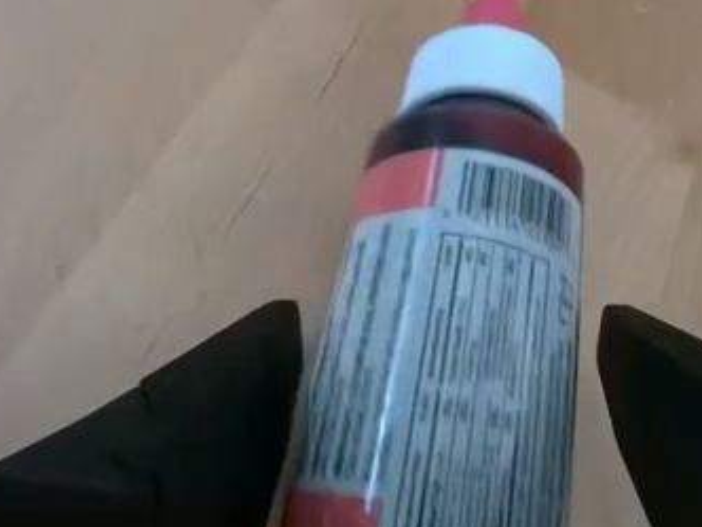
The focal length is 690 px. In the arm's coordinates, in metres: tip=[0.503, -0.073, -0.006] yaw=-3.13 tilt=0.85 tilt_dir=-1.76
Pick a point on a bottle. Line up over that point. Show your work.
Bottle: at (445, 337)
Where the gripper would land: (446, 335)
Error right in the picture ≈ -0.009 m
Error up in the picture ≈ -0.009 m
Picture right, in the arm's axes = (cos(yaw), sin(yaw)) = (cos(-3.13), sin(-3.13)) = (-1.000, -0.012)
Picture up, in the arm's axes = (-sin(yaw), cos(yaw)) = (0.012, -1.000)
Move = error right × picture right + error up × picture up = -0.009 × (-1.000, -0.012) + (-0.009) × (0.012, -1.000) = (0.009, 0.009) m
Target = tip + move = (0.503, -0.073) + (0.009, 0.009) = (0.512, -0.064) m
Distance to move = √(0.009² + 0.009²) = 0.013 m
Lined up to begin with (within 0.02 m)? 0.013 < 0.02, so yes
